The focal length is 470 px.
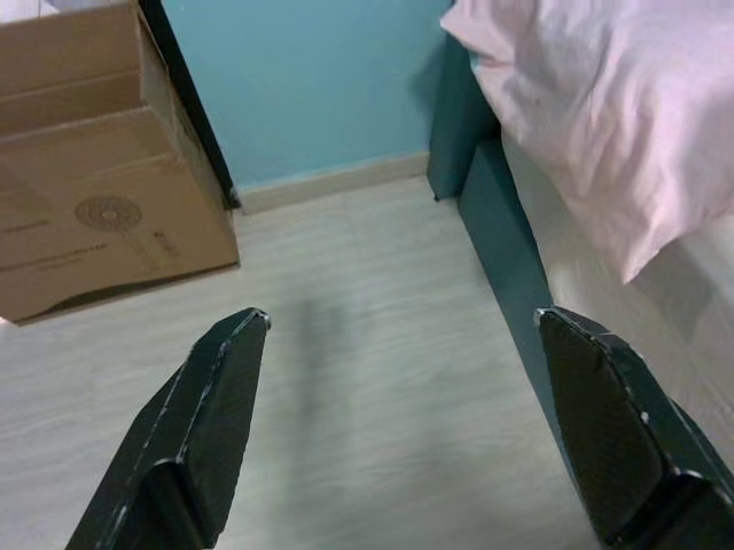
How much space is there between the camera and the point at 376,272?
0.918 meters

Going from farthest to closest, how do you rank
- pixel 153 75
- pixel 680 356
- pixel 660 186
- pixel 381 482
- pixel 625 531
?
pixel 381 482 → pixel 153 75 → pixel 680 356 → pixel 660 186 → pixel 625 531

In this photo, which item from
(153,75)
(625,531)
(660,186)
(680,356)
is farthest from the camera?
(153,75)

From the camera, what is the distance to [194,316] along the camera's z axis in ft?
2.901

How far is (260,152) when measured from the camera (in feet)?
2.819

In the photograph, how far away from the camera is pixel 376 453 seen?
79.1cm

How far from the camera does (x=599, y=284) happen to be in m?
0.561

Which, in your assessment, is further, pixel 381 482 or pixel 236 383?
pixel 381 482

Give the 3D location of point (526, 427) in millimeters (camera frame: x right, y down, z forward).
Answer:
(263, 267, 799)

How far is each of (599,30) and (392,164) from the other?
1.756 ft

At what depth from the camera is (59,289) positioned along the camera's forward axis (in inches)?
31.96

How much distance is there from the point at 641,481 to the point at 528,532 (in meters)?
0.805

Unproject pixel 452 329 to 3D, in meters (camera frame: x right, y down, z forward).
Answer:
(0.146, 0.105, 0.869)

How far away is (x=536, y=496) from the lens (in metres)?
0.762

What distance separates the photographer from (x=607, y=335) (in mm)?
87

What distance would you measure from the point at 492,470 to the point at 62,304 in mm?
827

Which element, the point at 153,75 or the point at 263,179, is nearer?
the point at 153,75

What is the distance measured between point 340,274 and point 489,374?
1.103ft

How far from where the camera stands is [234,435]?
3.38 inches

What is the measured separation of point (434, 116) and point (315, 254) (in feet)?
1.155

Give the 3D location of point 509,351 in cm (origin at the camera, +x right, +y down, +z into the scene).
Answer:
(24.8, 14.3, 85.2)

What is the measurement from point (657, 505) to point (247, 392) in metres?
0.073

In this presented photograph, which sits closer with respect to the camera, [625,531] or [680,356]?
[625,531]
